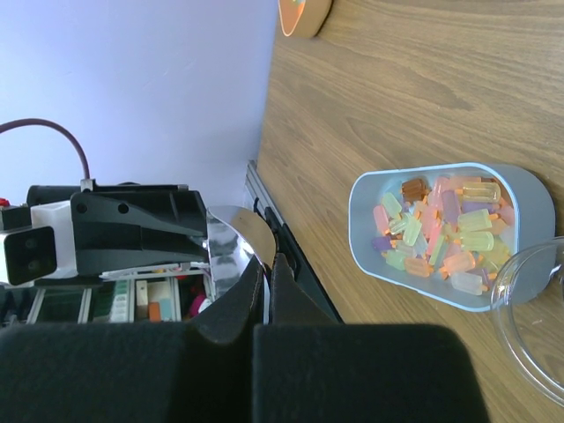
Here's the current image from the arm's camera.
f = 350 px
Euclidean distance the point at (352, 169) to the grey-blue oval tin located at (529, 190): 10 inches
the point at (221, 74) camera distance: 30 inches
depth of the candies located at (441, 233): 12 inches
